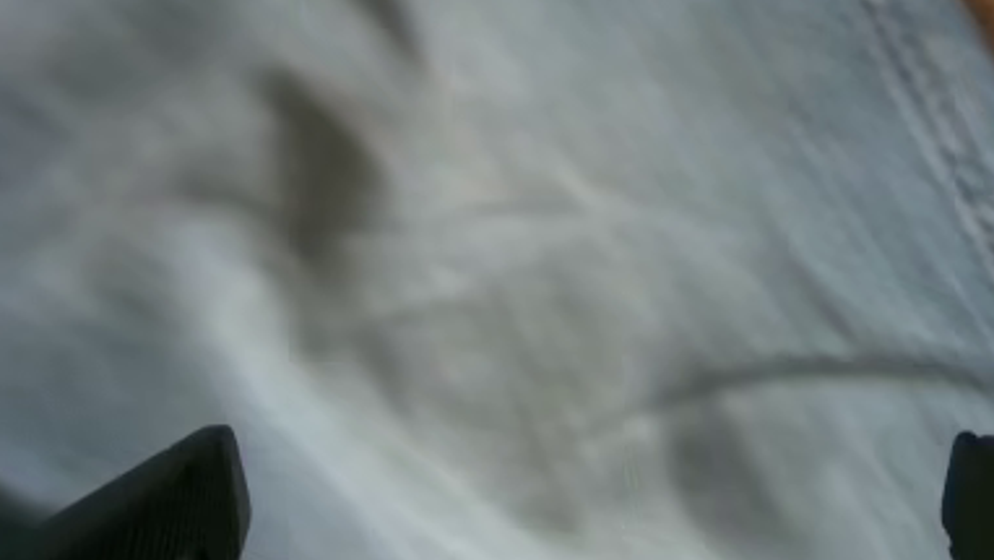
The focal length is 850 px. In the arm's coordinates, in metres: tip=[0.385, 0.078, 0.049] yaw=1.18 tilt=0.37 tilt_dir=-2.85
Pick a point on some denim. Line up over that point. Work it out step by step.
Denim: at (404, 115)
Going straight down, the gripper lands at: (692, 308)
Offset right in the image ≈ -0.057 m
Offset up in the image ≈ 0.034 m
Image right, in the arm's axes = (cos(yaw), sin(yaw)) = (cos(1.18), sin(1.18)) = (0.381, 0.925)
Image up, in the arm's axes = (-sin(yaw), cos(yaw)) = (-0.925, 0.381)
Move = offset right * image right + offset up * image up = -0.057 * (0.381, 0.925) + 0.034 * (-0.925, 0.381) = (-0.053, -0.040) m
Target = tip + move = (0.385, 0.078) + (-0.053, -0.040) = (0.332, 0.038) m
Length of the move = sqrt((-0.053)^2 + (-0.040)^2) = 0.066 m
Already lined up (within 0.02 m)? 0.066 >= 0.02, so no
